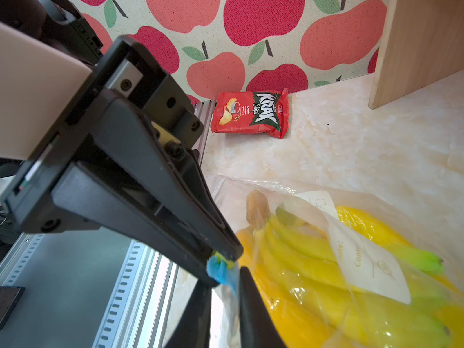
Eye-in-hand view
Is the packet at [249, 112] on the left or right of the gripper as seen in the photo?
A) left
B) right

B

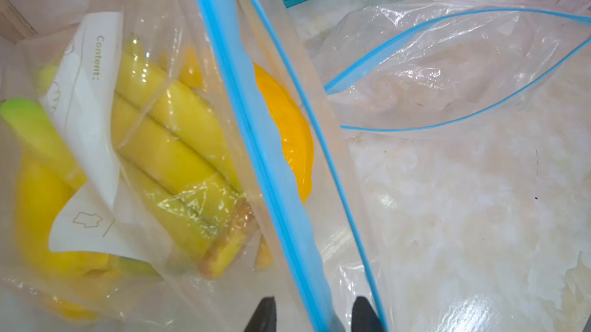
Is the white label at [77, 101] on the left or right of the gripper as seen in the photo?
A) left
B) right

A

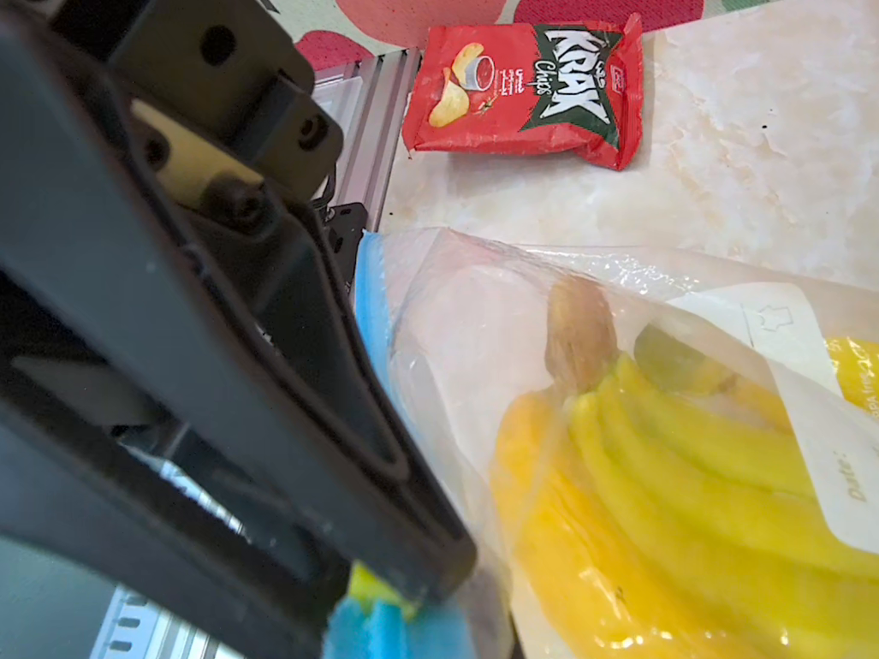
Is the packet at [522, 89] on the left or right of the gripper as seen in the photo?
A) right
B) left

A

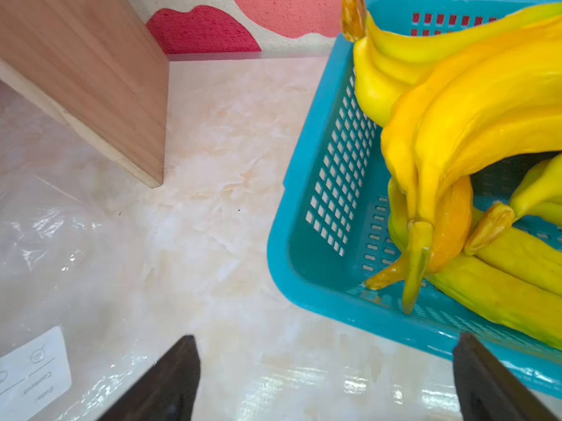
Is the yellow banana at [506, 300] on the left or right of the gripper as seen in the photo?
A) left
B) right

B

